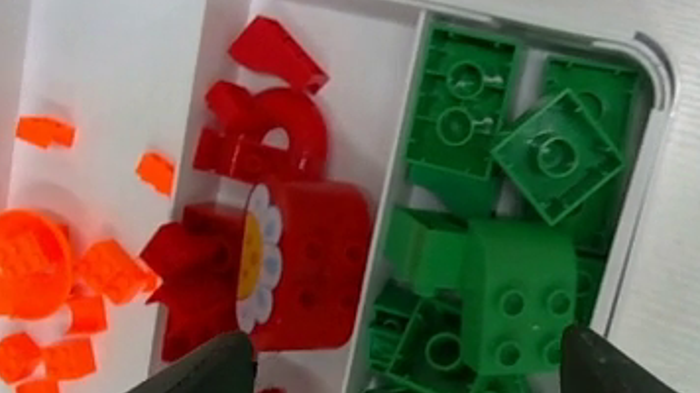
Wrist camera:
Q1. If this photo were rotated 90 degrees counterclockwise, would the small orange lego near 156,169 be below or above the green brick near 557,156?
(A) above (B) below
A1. B

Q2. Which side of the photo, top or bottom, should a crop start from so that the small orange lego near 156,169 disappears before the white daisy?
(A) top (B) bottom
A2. A

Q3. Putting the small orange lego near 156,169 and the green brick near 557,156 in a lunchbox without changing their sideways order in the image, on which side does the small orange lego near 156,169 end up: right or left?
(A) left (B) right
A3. A

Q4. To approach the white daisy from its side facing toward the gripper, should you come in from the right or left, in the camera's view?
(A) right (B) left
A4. A

